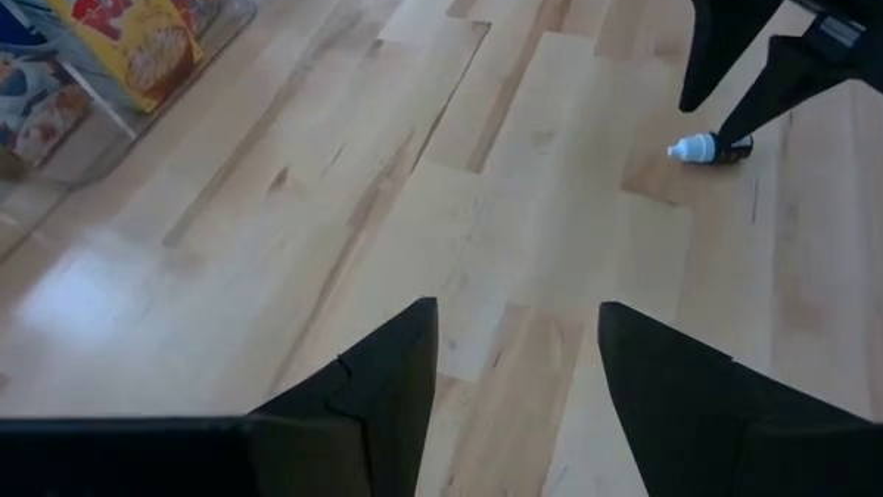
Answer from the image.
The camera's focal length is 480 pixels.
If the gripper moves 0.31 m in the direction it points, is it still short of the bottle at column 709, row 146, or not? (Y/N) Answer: N
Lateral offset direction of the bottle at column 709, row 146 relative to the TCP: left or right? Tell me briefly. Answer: The bottle at column 709, row 146 lies to the gripper's right.
